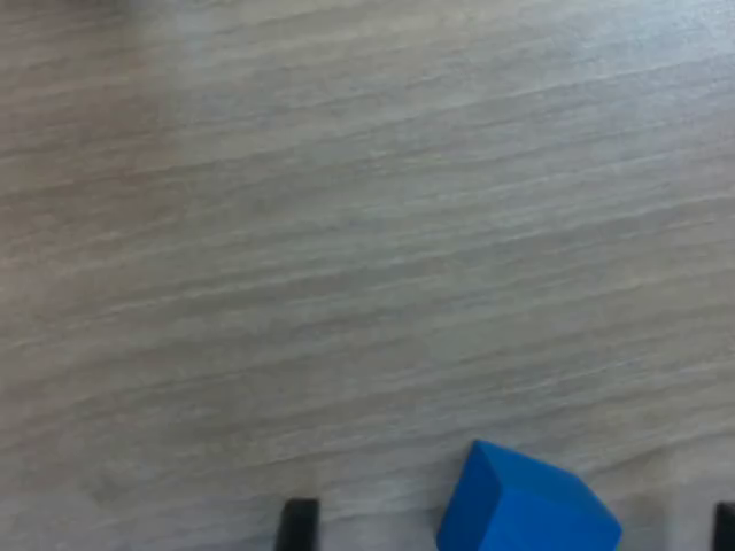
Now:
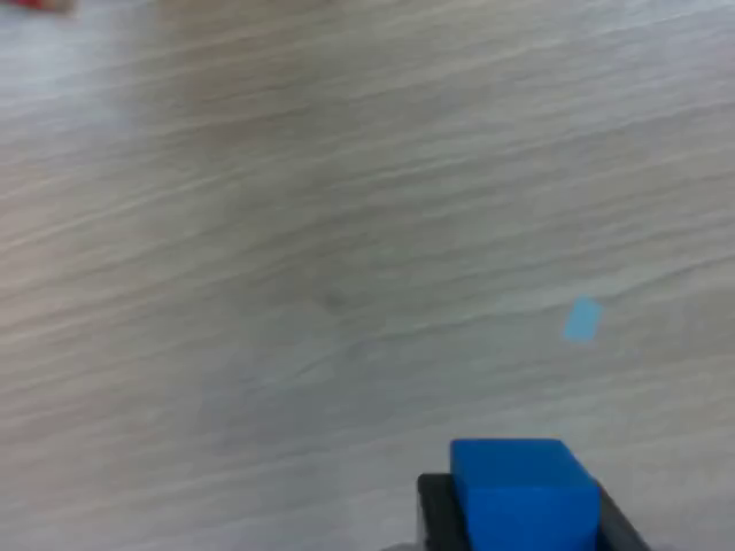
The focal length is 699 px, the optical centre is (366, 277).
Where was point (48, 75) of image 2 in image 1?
out of view
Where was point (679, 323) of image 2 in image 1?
[653, 528]
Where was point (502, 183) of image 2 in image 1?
[381, 310]
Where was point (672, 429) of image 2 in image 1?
out of view
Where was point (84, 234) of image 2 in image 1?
out of view
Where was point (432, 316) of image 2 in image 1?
[272, 513]
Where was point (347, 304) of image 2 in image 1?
[134, 495]
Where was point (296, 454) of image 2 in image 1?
out of view
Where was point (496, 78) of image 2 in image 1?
[369, 153]
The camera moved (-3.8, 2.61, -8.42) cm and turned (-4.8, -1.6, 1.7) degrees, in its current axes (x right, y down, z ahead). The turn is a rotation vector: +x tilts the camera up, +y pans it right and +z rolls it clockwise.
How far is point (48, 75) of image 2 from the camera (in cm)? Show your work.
In image 1: out of view, so can't triangulate
Depth ≈ 21.9 cm
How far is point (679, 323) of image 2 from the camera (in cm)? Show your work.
In image 1: (653, 528)
Lens distortion: small
Without the rotation = (653, 528) rotated by (4.8, 1.6, -1.7) degrees = (675, 458)
Shift in y = 458 - 323 = 135 px
Pixels from centre = 458 - 277 = 181 px
Depth = (focal length · move down - pixels from centre · move ahead) / shift = (699 · 2.61 - 181 · (-8.42)) / 135 = (1824.39 - (-1524.02)) / 135 = 3348.41 / 135 = 24.8 cm
